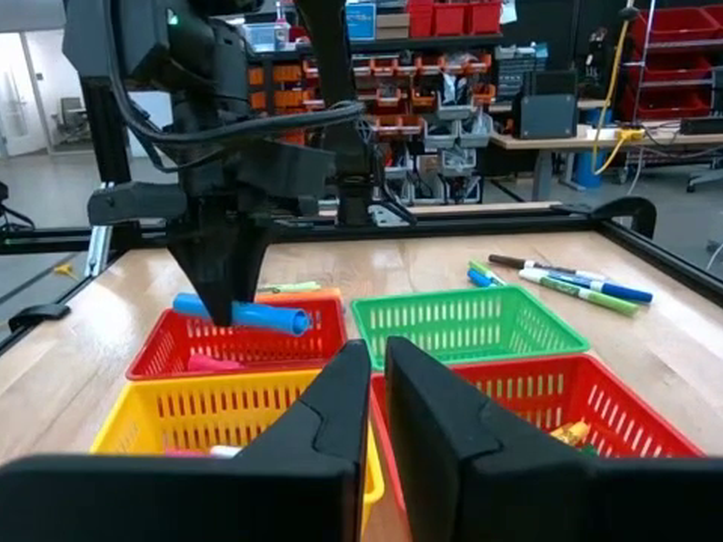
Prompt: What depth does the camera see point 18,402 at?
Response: Close to 38.4cm.

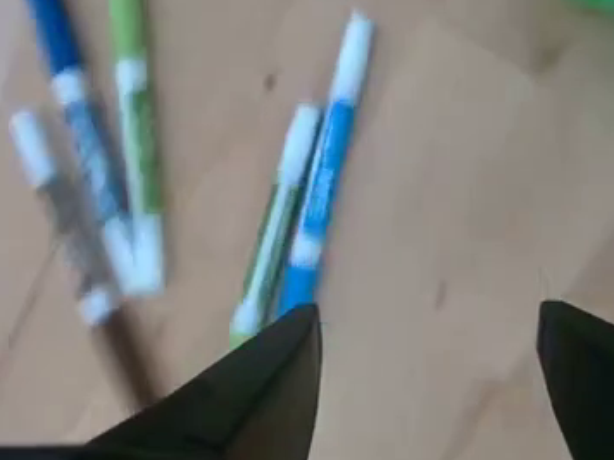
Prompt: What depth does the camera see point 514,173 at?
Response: Close to 18.2cm.

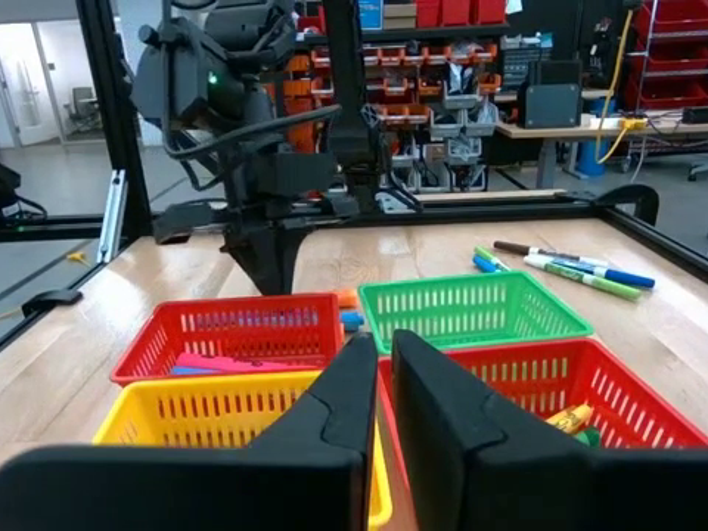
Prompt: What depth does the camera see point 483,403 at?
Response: Close to 7.2cm.

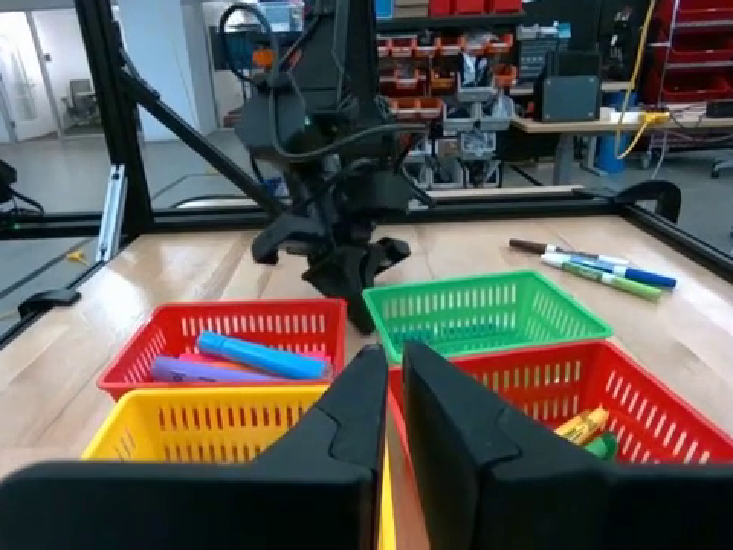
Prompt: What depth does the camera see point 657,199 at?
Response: Close to 74.3cm.

